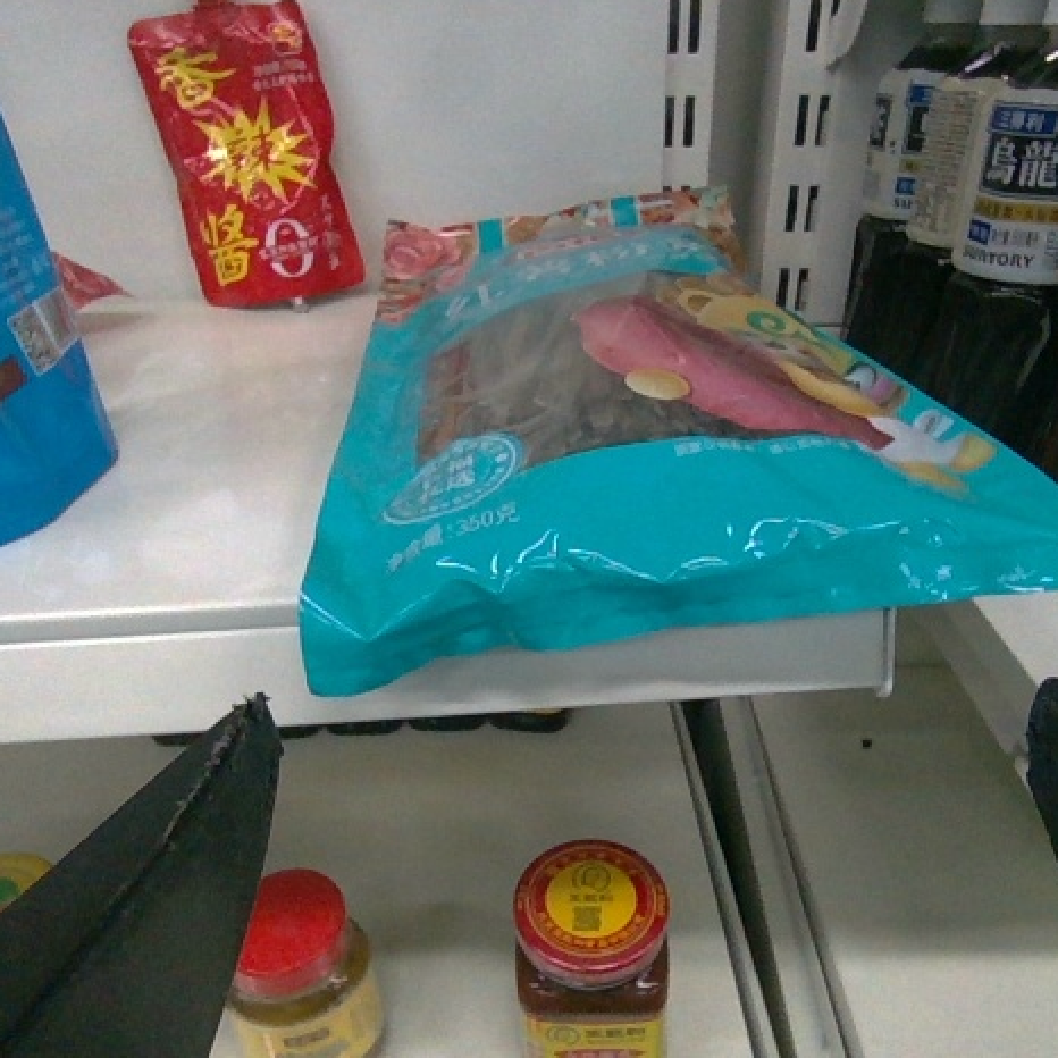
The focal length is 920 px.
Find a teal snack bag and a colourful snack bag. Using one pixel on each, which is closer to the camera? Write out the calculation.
Teal snack bag: at (602, 446), depth ≈ 25.5 cm
Colourful snack bag: at (230, 69), depth ≈ 47.4 cm
Depths: 25.5 < 47.4
Closer to the camera: teal snack bag
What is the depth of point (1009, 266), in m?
0.37
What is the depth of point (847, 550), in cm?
22.8
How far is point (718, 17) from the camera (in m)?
0.51
